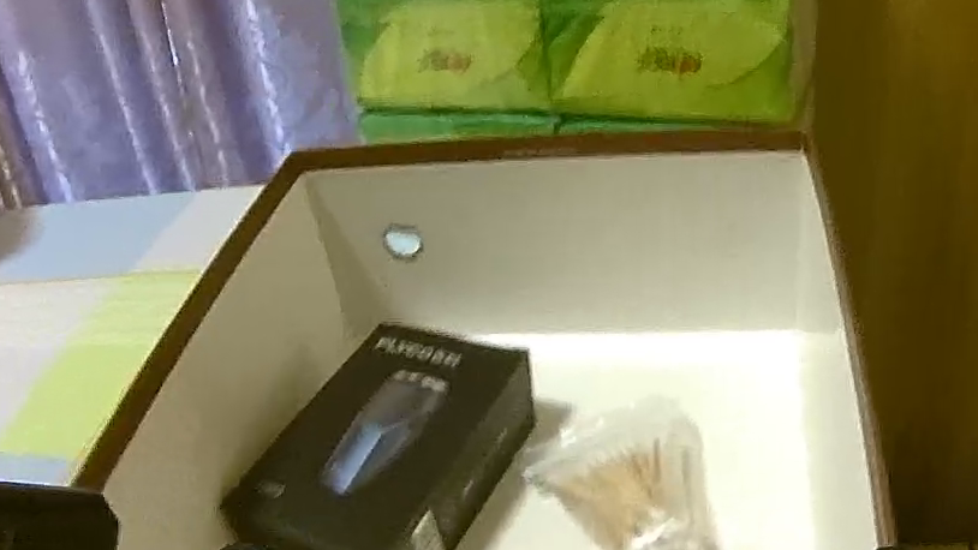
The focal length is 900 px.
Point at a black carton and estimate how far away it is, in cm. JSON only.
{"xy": [362, 496], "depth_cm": 34.1}
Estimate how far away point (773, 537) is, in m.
0.360
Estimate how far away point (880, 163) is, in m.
0.601
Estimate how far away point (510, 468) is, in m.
0.405
